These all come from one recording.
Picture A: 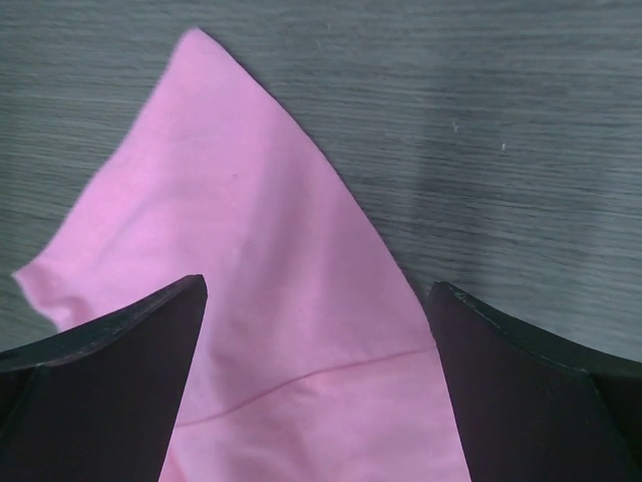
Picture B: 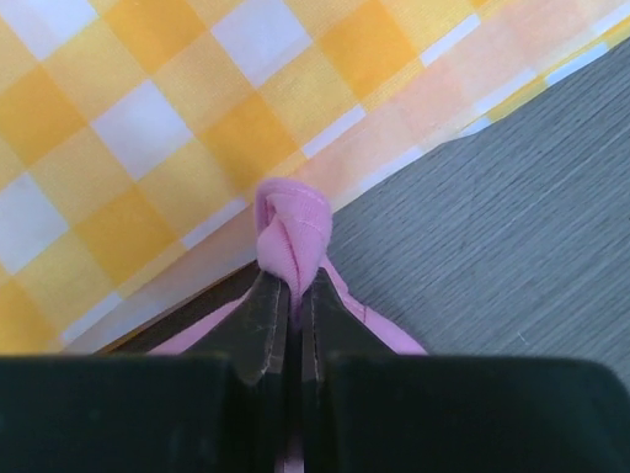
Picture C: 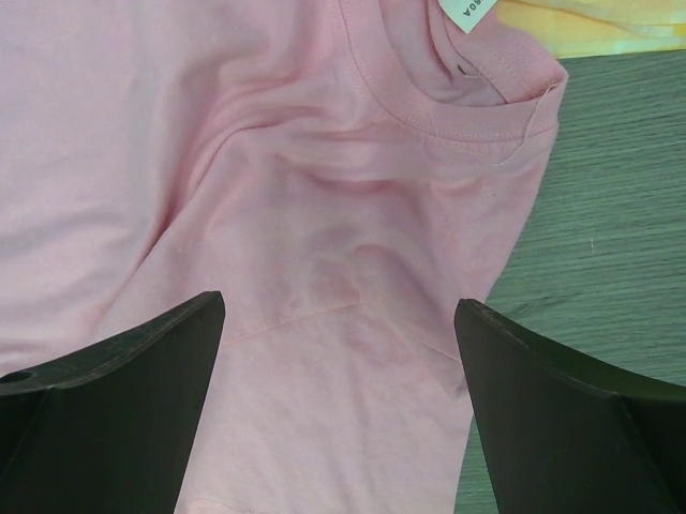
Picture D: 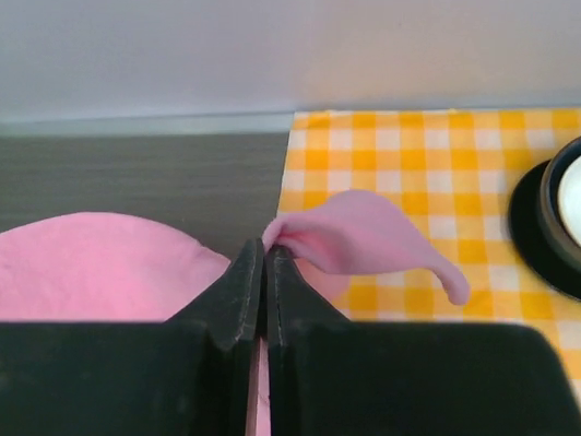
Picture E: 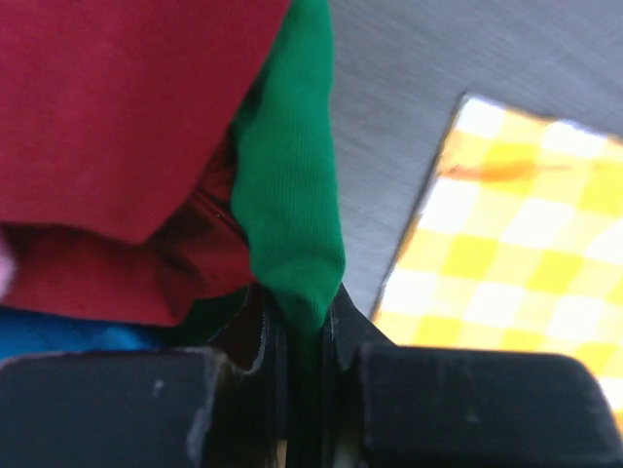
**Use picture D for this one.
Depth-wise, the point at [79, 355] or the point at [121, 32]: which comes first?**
the point at [79, 355]

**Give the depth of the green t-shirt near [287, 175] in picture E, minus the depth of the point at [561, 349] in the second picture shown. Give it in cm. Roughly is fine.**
-9 cm

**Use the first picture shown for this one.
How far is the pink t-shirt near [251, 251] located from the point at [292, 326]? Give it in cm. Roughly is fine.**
4 cm

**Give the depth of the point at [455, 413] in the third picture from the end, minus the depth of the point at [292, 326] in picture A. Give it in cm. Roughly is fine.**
3 cm

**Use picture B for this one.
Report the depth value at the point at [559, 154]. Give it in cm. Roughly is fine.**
19 cm

